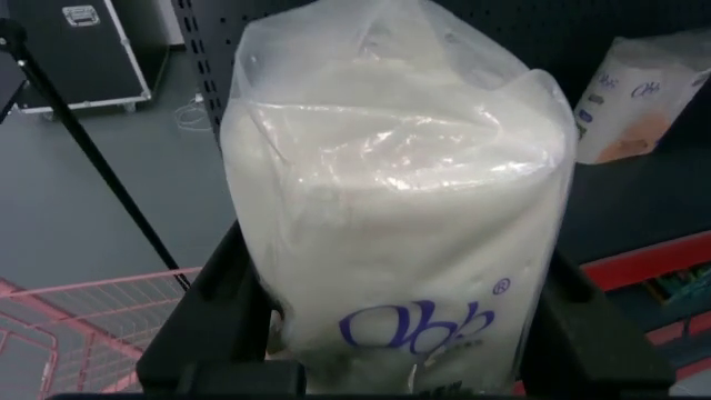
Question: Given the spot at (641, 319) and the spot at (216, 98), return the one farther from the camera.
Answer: the spot at (641, 319)

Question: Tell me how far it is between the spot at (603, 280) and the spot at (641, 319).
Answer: roughly 531 mm

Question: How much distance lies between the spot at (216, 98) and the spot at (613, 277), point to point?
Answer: roughly 520 mm

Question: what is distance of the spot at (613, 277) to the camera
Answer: roughly 414 mm

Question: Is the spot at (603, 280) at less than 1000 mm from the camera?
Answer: yes

